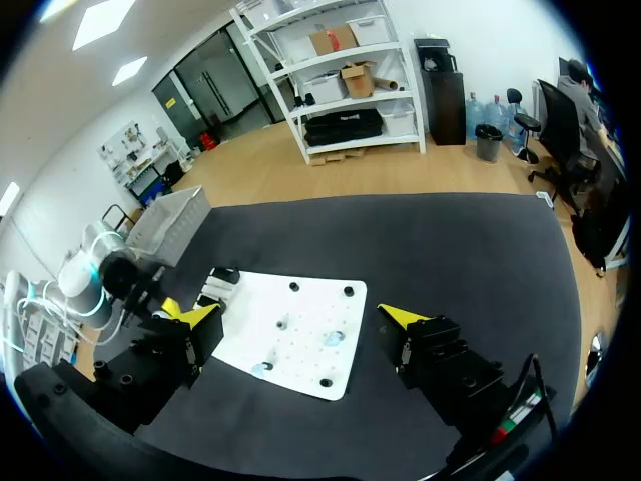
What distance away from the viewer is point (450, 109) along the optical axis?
50.67 inches

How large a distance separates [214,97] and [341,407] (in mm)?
4582

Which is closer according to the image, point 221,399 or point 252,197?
point 221,399

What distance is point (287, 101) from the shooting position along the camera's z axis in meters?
2.901

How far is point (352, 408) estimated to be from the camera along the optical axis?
17.4 cm

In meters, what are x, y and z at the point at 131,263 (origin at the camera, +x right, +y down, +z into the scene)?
(-0.285, 0.047, 0.256)

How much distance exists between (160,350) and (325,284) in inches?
9.98

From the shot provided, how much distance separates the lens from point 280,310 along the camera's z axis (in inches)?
11.40

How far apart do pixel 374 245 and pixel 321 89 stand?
5.335ft

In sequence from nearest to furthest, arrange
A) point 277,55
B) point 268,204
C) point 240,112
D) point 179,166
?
point 268,204, point 277,55, point 240,112, point 179,166

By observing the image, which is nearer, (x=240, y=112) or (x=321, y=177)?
(x=321, y=177)

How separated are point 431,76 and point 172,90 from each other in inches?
186.40

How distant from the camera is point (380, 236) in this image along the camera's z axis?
31.6cm

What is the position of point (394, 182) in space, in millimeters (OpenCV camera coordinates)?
(659, -389, 1482)

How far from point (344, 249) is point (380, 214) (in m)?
0.089

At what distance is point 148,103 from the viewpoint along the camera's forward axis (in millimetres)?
3054

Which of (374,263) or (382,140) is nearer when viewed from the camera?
(374,263)

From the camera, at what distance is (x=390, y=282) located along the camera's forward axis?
0.862 ft

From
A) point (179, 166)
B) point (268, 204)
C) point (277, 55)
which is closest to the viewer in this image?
point (268, 204)

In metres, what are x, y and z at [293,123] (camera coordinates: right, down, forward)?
(-0.120, -1.018, 1.769)

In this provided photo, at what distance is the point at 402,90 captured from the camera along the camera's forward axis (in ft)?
4.263

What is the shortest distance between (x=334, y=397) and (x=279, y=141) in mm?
3102

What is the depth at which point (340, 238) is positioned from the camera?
0.344m
